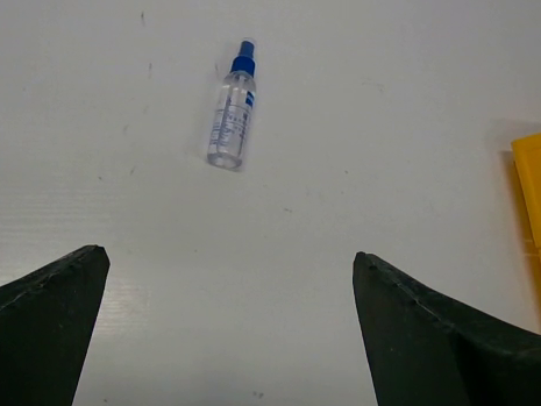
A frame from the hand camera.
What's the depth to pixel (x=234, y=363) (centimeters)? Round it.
roughly 37 centimeters
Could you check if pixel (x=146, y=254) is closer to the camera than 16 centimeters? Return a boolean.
false
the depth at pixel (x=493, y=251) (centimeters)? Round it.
roughly 49 centimeters
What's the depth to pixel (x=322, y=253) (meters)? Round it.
roughly 0.42 meters
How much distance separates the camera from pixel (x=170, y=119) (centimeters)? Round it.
roughly 41 centimeters
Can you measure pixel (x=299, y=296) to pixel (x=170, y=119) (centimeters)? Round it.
roughly 20 centimeters
